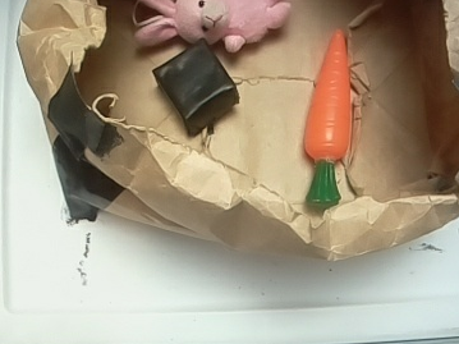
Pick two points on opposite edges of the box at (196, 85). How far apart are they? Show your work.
Actual size ≈ 4.8 cm
Endpoints: (177, 55), (217, 117)
Size in pixels = √((217 - 177)² + (117 - 55)²) = 74 px
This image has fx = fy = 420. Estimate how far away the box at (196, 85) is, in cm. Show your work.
Distance = focal length · actual size / size in pixels = 420 · 4.8 / 74 = 27.2 cm
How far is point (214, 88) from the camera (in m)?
0.270
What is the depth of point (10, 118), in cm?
30.3
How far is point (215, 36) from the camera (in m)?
0.284
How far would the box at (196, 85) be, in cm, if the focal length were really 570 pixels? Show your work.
Distance = focal length · actual size / size in pixels = 570 · 4.8 / 74 = 37.0 cm
